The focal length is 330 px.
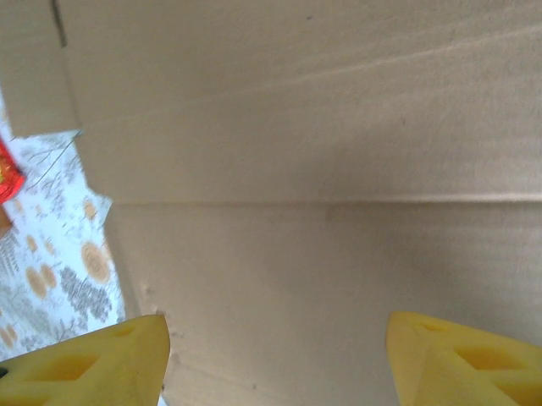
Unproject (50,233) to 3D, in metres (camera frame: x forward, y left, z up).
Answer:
(0.325, 0.222, -0.030)

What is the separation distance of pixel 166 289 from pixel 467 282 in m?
0.183

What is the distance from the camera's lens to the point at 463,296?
0.133 metres

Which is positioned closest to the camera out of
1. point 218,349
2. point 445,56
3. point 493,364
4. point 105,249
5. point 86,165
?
point 493,364

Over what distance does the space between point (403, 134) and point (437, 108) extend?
14 millimetres

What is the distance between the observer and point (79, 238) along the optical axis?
29.8cm

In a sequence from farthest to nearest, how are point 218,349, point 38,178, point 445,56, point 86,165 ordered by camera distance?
1. point 38,178
2. point 86,165
3. point 218,349
4. point 445,56

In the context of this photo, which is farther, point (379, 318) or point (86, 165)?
point (86, 165)

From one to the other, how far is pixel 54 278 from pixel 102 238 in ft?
0.415

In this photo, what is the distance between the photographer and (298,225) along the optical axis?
0.538 ft

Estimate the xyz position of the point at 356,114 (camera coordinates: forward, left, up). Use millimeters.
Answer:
(135, -34, 36)

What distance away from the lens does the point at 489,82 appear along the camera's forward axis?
0.357 feet

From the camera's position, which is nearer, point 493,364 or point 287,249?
point 493,364

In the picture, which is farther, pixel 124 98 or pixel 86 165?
pixel 86 165

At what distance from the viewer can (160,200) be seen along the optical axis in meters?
0.212

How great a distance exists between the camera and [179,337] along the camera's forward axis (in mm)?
237

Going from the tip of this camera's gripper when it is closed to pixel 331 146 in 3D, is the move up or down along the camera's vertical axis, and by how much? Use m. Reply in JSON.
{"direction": "up", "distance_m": 0.060}

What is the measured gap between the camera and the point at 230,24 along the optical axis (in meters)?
0.153

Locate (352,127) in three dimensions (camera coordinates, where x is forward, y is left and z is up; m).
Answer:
(0.137, -0.033, 0.031)

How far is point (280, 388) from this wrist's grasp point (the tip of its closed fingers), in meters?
0.132

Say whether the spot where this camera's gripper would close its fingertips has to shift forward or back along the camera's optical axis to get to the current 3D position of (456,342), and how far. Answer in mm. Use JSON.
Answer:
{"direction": "back", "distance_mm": 22}

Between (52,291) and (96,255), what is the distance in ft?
0.404

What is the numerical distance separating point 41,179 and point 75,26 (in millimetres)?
160

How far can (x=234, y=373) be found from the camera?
8.55 inches

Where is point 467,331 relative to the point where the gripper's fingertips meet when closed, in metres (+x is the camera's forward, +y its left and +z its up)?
(-0.018, -0.043, 0.006)

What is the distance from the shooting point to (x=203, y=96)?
17.2cm

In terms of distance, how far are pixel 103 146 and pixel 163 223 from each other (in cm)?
6.7
